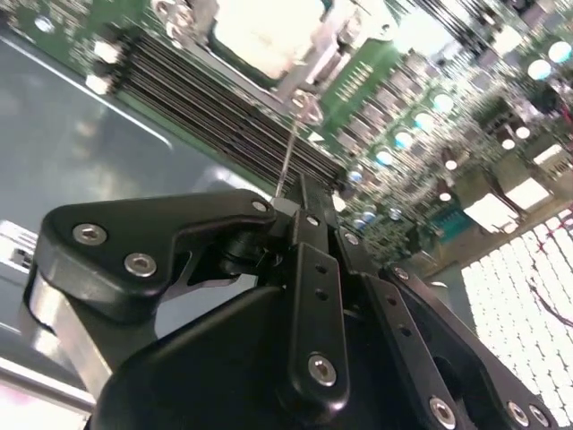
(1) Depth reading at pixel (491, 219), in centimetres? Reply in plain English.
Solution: 19.1 centimeters or so.
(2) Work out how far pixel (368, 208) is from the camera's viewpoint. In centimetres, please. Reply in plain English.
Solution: Looks like 23.3 centimeters.
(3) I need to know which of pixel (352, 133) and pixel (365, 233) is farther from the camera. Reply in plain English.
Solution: The more distant is pixel (365, 233).
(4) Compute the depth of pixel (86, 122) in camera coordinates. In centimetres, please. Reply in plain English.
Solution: Around 21.7 centimeters.
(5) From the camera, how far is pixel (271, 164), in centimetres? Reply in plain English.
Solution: That's 22.5 centimeters.
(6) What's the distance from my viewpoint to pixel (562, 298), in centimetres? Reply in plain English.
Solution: 15.2 centimeters, roughly.
